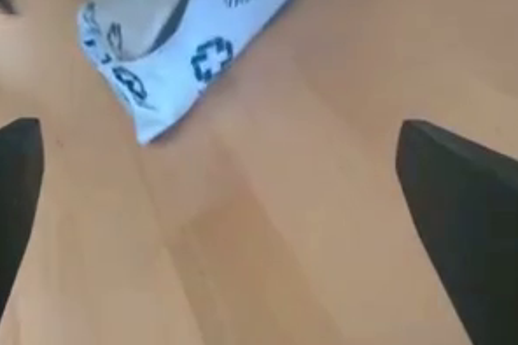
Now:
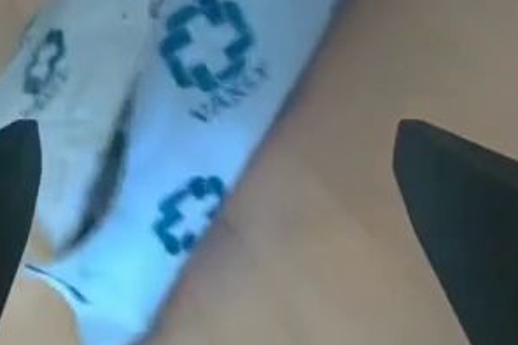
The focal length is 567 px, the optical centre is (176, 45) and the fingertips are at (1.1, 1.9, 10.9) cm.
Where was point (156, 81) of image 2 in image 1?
out of view
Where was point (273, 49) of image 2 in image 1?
out of view
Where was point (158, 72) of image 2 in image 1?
out of view
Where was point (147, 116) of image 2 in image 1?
out of view
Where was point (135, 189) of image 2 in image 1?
[185, 32]
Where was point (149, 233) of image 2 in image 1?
[188, 61]
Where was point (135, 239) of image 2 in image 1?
[180, 61]
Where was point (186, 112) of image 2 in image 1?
out of view
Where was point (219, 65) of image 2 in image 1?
out of view
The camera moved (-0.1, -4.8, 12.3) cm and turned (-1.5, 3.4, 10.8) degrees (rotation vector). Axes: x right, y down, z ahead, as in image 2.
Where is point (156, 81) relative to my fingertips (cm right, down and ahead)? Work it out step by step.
Same point in image 1: out of view, so can't triangulate
Estimated depth ≈ 15.1 cm
Right of the camera = (x − centre x) × depth ÷ focal length = (156 − 176) × 15.1 ÷ 567 = -0.5 cm
Down from the camera = (y − centre y) × depth ÷ focal length = (81 − 45) × 15.1 ÷ 567 = 1.0 cm
Offset = (right, down, depth) − fingertips = (-0.5, 1.0, 15.1) − (1.1, 1.9, 10.9) = (-1.6, -0.9, 4.2) cm
Would closing now pinch that exact spot? no
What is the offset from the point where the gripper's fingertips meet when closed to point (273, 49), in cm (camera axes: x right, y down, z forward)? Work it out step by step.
Same point in image 1: out of view, so can't triangulate
Estimated depth ≈ 15.6 cm
Right of the camera = (x − centre x) × depth ÷ focal length = (273 − 176) × 15.6 ÷ 567 = 2.7 cm
Down from the camera = (y − centre y) × depth ÷ focal length = (49 − 45) × 15.6 ÷ 567 = 0.1 cm
Offset = (right, down, depth) − fingertips = (2.7, 0.1, 15.6) − (1.1, 1.9, 10.9) = (1.6, -1.8, 4.7) cm
Would closing now pinch that exact spot? no
